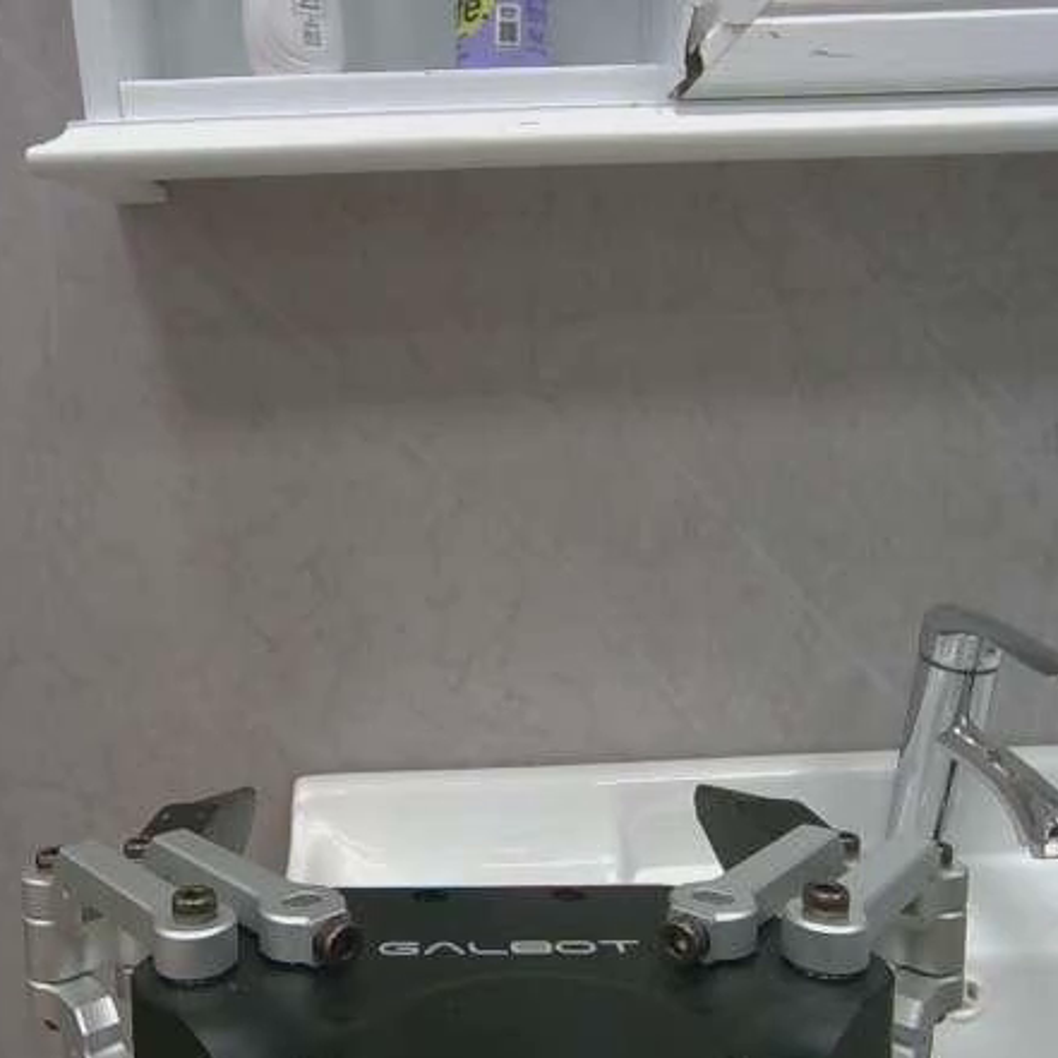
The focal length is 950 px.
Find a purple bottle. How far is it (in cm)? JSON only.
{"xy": [502, 46], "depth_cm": 43.8}
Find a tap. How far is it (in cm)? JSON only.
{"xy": [965, 641], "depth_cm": 52.3}
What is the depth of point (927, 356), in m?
0.57
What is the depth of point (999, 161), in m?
0.54
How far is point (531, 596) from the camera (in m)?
0.61
